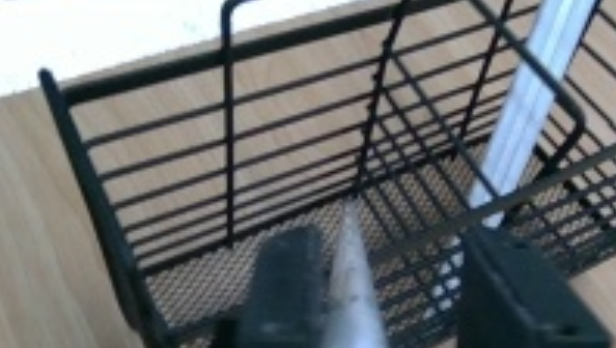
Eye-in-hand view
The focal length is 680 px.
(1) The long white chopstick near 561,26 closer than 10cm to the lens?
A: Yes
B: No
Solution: B
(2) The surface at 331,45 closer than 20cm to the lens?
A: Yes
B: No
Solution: B
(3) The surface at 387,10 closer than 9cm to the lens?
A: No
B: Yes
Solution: A
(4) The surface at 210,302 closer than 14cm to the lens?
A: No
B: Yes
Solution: A
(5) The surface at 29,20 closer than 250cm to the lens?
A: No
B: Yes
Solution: B
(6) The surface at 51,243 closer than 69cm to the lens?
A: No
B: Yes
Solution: B
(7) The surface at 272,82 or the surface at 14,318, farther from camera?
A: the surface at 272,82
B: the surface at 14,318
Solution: A
